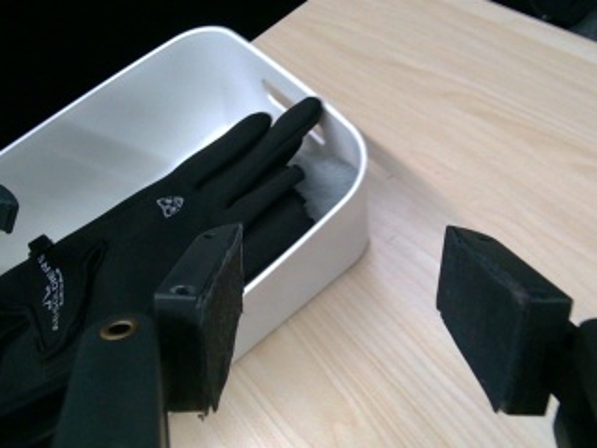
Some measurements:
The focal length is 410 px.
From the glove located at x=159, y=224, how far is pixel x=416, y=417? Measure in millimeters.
181mm
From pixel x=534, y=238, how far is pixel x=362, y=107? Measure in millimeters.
174mm
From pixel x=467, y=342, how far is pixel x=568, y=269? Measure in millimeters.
210mm
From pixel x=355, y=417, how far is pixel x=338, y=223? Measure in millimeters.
120mm
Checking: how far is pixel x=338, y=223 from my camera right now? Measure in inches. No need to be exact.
8in
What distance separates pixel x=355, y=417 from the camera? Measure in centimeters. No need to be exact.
24cm
